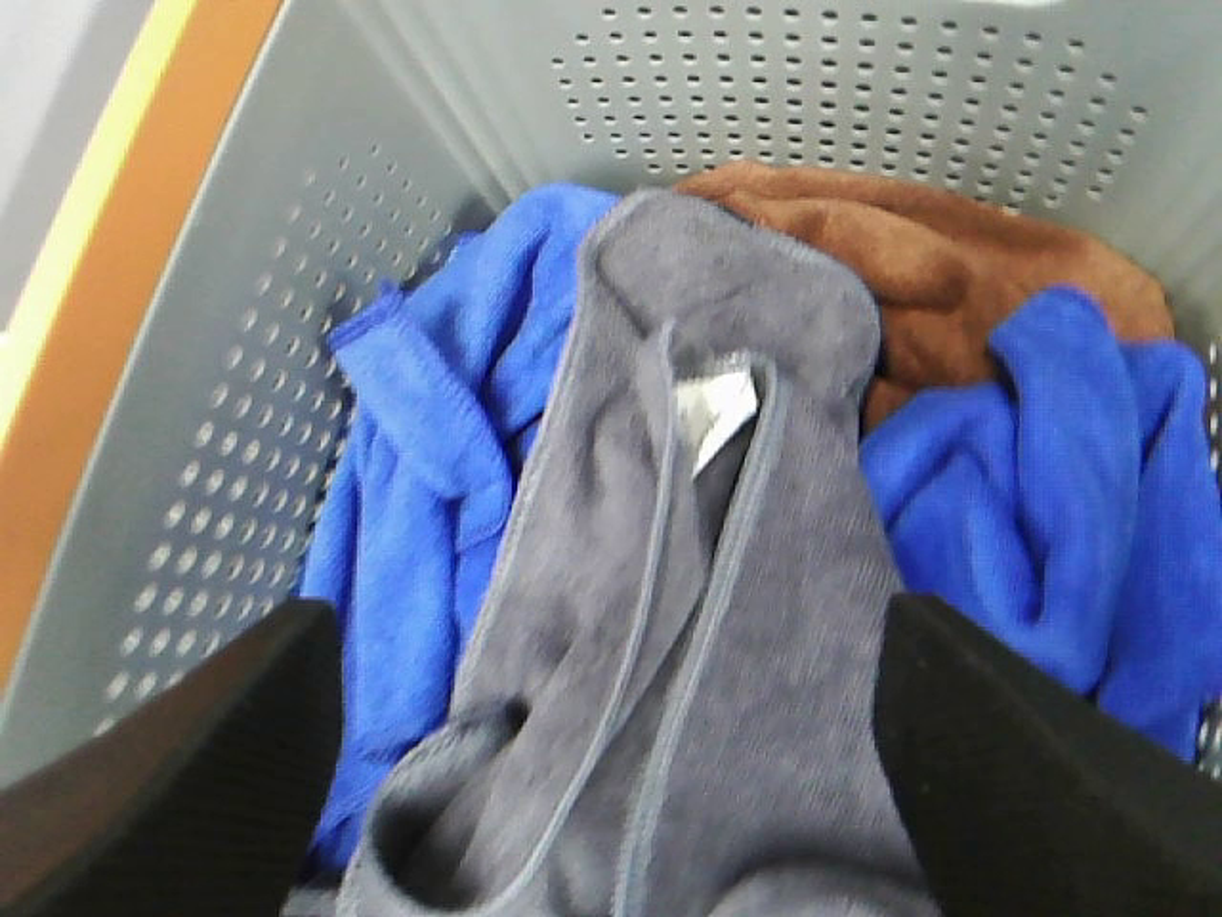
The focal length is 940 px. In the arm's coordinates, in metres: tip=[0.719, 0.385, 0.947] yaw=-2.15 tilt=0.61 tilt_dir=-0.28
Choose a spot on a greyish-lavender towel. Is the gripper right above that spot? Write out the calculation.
Greyish-lavender towel: at (688, 631)
Spot straight below the gripper: (684, 647)
Offset right in the image ≈ 0.001 m
Offset up in the image ≈ 0.004 m
Image right, in the arm's axes = (cos(yaw), sin(yaw)) = (cos(-2.15), sin(-2.15)) = (-0.547, -0.837)
Image up, in the arm's axes = (-sin(yaw), cos(yaw)) = (0.837, -0.547)
Move = offset right × image right + offset up × image up = 0.001 × (-0.547, -0.837) + 0.004 × (0.837, -0.547) = (0.003, -0.003) m
Goal = tip + move = (0.719, 0.385) + (0.003, -0.003) = (0.722, 0.382) m
Distance to move = √(0.003² + (-0.003)²) = 0.004 m
Lined up (within 0.02 m)? 0.004 < 0.02, so yes
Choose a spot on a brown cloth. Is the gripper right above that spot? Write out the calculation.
Brown cloth: at (917, 268)
Spot straight below the gripper: (684, 647)
Offset right in the image ≈ 0.069 m
Offset up in the image ≈ 0.118 m
Image right, in the arm's axes = (cos(yaw), sin(yaw)) = (cos(-2.15), sin(-2.15)) = (-0.547, -0.837)
Image up, in the arm's axes = (-sin(yaw), cos(yaw)) = (0.837, -0.547)
Move = offset right × image right + offset up × image up = 0.069 × (-0.547, -0.837) + 0.118 × (0.837, -0.547) = (0.061, -0.122) m
Goal = tip + move = (0.719, 0.385) + (0.061, -0.122) = (0.780, 0.263) m
Distance to move = √(0.061² + (-0.122)²) = 0.136 m
Lined up (within 0.02 m)? 0.136 ≥ 0.02, so no
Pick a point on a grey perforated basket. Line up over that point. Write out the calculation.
Grey perforated basket: at (287, 362)
Spot straight below the gripper: (684, 647)
Offset right in the image ≈ -0.109 m
Offset up in the image ≈ 0.075 m
Image right, in the arm's axes = (cos(yaw), sin(yaw)) = (cos(-2.15), sin(-2.15)) = (-0.547, -0.837)
Image up, in the arm's axes = (-sin(yaw), cos(yaw)) = (0.837, -0.547)
Move = offset right × image right + offset up × image up = -0.109 × (-0.547, -0.837) + 0.075 × (0.837, -0.547) = (0.122, 0.050) m
Goal = tip + move = (0.719, 0.385) + (0.122, 0.050) = (0.841, 0.435) m
Distance to move = √(0.122² + 0.050²) = 0.132 m
Already lined up (within 0.02 m)? 0.132 ≥ 0.02, so no
